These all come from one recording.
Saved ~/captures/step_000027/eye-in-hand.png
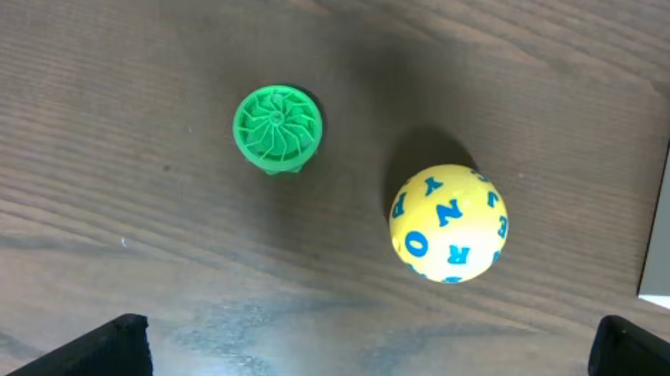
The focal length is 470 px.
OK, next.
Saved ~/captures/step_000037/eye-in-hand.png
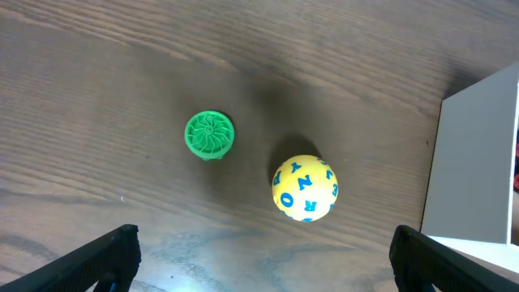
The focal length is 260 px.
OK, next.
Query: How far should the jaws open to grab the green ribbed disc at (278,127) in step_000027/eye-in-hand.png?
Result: Approximately 5.2 centimetres.
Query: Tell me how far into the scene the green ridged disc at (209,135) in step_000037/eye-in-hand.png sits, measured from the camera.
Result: Approximately 27.6 centimetres.
